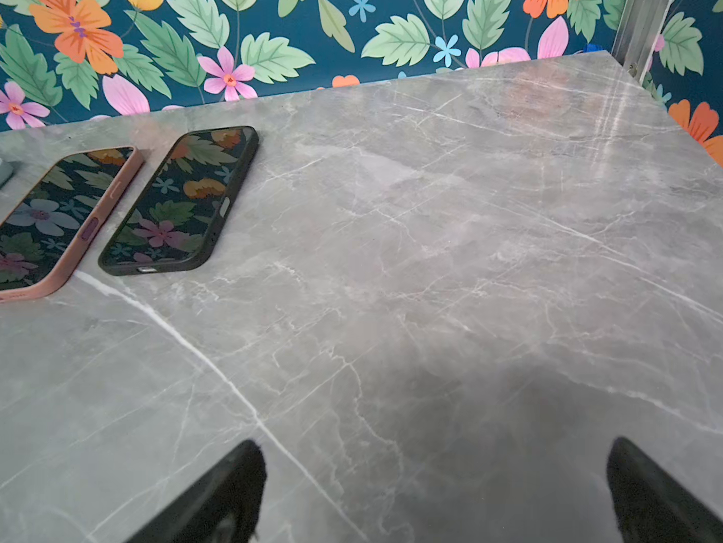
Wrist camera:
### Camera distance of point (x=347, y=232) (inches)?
9.7 inches

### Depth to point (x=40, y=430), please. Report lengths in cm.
21.2 centimeters

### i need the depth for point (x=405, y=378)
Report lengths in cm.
17.7 centimeters

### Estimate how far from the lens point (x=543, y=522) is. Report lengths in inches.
5.1 inches

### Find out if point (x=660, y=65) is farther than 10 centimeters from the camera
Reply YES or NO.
YES

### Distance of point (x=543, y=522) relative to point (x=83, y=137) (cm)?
50.8 centimeters

